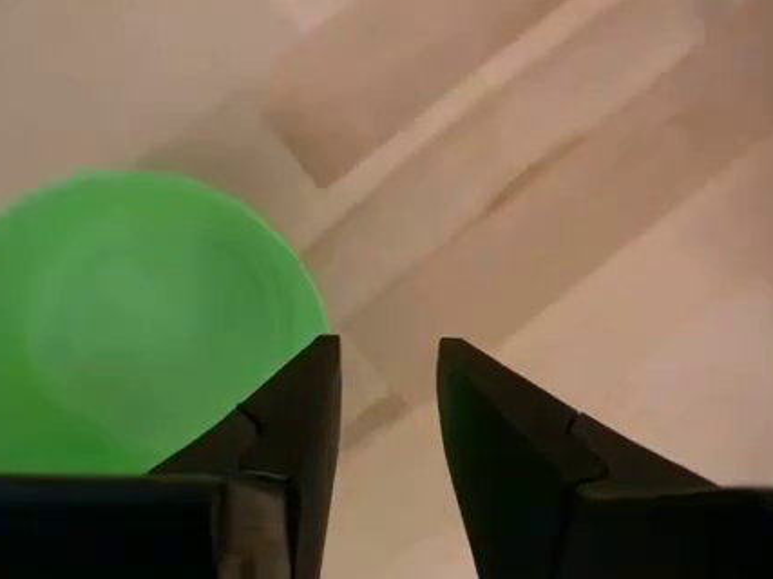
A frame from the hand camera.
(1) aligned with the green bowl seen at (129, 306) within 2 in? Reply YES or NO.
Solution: NO
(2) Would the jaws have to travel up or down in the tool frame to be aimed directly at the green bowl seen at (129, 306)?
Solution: Go down.
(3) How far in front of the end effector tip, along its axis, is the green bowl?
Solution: I'd say 3.1 in.
